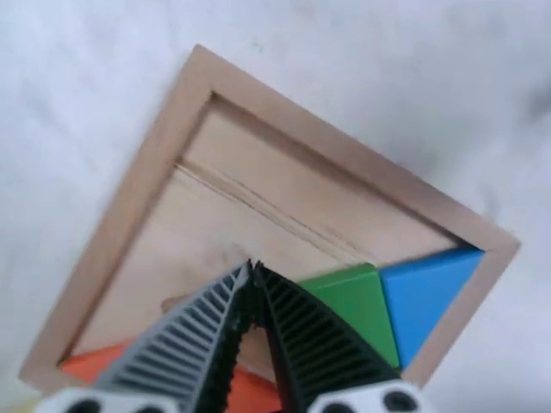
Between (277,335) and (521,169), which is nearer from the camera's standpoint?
(277,335)

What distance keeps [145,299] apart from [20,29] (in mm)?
93

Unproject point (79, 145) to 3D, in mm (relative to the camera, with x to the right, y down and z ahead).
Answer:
(-62, -20, 124)

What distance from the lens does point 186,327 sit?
9.7 centimetres

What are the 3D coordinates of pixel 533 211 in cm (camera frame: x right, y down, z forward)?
(8.9, 0.1, 13.4)

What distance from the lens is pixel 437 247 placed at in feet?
0.441

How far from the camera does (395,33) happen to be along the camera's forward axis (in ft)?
0.397

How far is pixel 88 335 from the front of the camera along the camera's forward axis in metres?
0.136

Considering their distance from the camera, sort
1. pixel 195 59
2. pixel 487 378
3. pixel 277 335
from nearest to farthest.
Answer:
pixel 277 335 < pixel 195 59 < pixel 487 378

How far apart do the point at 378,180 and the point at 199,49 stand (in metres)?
0.069

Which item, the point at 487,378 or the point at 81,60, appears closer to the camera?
the point at 81,60

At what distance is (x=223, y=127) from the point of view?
0.406 feet

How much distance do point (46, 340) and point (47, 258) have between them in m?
0.029

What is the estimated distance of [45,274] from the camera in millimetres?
132

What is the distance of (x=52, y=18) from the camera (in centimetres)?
11.7

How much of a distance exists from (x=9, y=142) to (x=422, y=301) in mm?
143

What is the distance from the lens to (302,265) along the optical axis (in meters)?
0.134

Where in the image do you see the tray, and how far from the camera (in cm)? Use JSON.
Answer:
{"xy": [155, 171], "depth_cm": 12.4}
